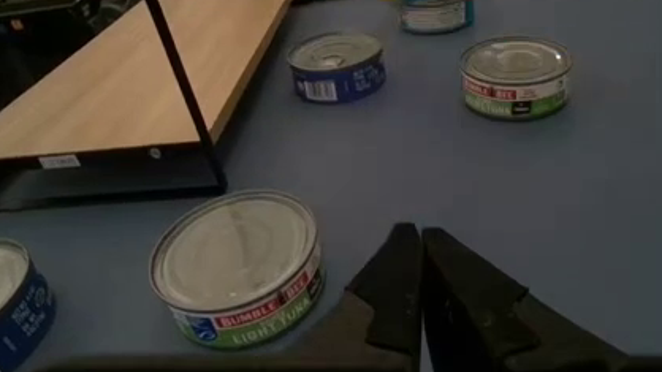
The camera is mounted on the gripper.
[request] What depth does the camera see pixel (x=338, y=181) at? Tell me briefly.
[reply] About 13.8 inches from the camera.
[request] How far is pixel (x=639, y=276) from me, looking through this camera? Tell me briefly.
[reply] Around 9.6 inches.
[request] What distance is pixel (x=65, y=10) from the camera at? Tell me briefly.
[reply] Depth: 86.8 inches.
